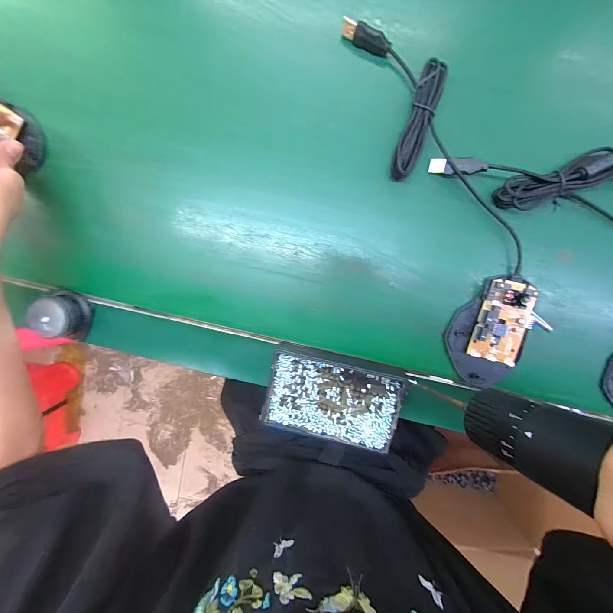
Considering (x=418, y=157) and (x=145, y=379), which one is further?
(x=145, y=379)

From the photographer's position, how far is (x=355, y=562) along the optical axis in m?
0.253

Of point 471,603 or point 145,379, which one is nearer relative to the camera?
point 471,603

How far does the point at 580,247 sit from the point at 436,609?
0.341m

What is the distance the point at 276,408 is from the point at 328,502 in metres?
0.135

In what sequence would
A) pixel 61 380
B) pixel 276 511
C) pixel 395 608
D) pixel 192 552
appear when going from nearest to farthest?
1. pixel 395 608
2. pixel 192 552
3. pixel 276 511
4. pixel 61 380

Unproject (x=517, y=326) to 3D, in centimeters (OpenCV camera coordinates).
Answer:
(20.6, 2.0, 26.8)

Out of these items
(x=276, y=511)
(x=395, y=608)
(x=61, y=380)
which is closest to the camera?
(x=395, y=608)

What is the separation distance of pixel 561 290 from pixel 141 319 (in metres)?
0.443

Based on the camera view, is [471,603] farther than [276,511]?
No

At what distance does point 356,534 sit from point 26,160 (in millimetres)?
523

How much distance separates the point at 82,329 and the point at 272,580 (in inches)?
12.33

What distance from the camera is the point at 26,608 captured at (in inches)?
6.98

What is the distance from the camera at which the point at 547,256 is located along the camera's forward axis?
0.266 m

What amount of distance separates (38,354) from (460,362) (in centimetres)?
150.1

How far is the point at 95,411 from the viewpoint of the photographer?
1.171 m

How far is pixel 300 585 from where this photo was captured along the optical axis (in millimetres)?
226

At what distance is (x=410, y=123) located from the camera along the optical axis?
242mm

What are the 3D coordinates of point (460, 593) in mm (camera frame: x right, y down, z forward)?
(134, 251, 240)

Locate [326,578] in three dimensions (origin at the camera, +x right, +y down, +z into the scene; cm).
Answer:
(1.7, 23.2, 23.4)

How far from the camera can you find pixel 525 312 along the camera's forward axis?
0.268 m

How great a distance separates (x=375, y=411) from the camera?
0.293 metres

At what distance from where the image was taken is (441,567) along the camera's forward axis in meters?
0.264
